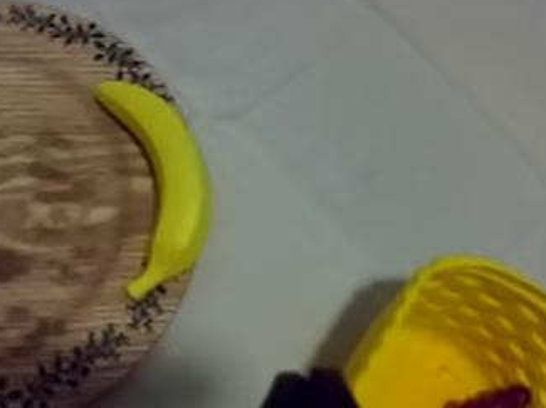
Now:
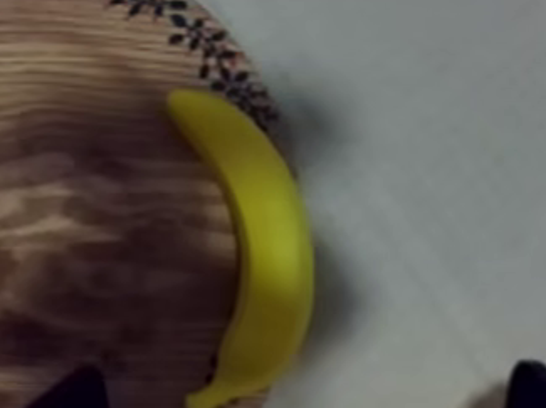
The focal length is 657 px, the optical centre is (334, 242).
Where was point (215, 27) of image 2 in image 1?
[125, 47]
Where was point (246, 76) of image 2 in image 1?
[149, 75]
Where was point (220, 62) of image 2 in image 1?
[130, 69]
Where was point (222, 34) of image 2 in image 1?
[130, 51]
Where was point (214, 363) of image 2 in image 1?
[145, 264]
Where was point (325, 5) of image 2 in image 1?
[199, 32]
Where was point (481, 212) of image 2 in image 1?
[333, 158]
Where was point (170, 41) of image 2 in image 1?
[95, 58]
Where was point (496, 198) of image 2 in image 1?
[344, 148]
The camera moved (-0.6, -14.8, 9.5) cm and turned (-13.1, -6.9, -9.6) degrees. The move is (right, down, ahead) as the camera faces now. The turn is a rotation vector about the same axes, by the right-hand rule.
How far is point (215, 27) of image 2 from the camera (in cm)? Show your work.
Match in image 1: (125, 47)
Lens distortion: too large to triangulate
Depth by eye ≈ 31.1 cm
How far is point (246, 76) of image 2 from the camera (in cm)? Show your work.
Match in image 1: (149, 75)
Lens distortion: too large to triangulate
Depth by eye ≈ 31.4 cm
